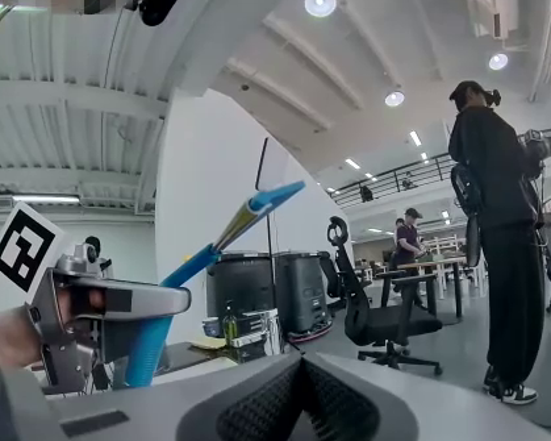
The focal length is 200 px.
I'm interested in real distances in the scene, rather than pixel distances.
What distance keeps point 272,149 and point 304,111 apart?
6131mm

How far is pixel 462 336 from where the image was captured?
119.8cm

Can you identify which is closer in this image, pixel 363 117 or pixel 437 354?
pixel 437 354

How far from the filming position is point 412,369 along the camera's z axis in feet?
3.11

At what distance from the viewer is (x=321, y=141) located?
7.70 m

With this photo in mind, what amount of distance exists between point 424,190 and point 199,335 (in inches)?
240.97

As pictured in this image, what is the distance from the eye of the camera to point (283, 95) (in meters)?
6.08

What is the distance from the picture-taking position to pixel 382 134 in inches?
257.13

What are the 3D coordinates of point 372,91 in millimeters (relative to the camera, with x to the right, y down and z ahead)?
(2963, -4326, 5638)

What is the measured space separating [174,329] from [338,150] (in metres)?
7.85

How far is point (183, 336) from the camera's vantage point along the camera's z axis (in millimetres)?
1113

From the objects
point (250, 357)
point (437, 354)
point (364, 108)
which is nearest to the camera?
point (250, 357)

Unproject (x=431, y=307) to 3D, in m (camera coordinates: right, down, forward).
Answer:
(1.757, 0.920, 1.673)

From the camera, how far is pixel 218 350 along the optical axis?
0.68 m

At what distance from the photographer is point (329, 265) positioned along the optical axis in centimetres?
334.2

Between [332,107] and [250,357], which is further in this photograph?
[332,107]

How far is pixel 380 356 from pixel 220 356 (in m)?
1.17

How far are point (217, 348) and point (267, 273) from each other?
3.707 ft

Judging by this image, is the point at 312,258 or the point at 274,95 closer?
the point at 312,258

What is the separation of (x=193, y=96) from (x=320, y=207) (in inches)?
121.35

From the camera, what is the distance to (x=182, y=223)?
133.2cm

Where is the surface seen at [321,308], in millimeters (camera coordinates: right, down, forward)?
(556, 1075, 2224)

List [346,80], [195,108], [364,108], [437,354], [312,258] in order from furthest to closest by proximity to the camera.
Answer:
[364,108] → [346,80] → [312,258] → [195,108] → [437,354]
